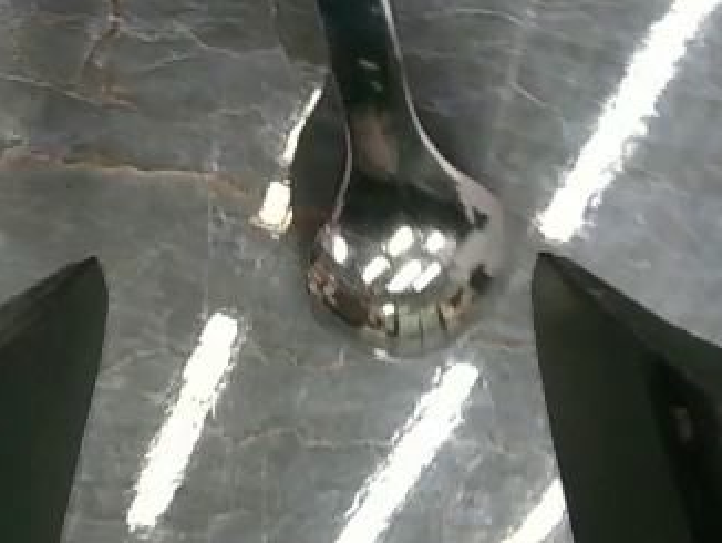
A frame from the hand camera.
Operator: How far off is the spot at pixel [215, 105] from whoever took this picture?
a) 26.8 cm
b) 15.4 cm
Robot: b)
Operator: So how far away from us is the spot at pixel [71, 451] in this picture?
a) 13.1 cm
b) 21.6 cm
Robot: a)
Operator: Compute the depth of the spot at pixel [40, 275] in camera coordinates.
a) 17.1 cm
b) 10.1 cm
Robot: a)
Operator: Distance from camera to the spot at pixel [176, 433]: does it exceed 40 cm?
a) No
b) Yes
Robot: a)
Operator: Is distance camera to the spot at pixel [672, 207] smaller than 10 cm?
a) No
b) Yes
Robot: a)
